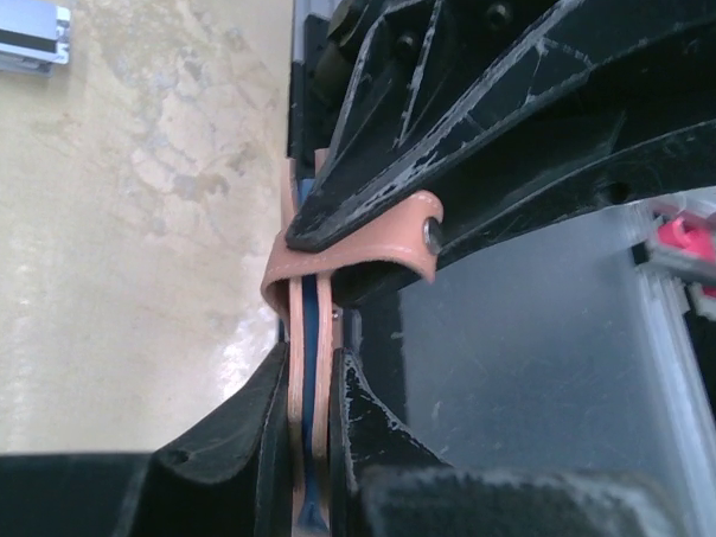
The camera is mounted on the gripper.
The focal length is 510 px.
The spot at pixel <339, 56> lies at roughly 46.9 cm from the camera.
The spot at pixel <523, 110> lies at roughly 12.0 cm from the camera.
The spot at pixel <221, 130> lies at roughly 46.1 cm from the camera.
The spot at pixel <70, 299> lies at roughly 34.4 cm from the camera.
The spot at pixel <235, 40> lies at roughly 51.0 cm from the camera.
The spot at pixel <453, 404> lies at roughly 46.5 cm from the camera.
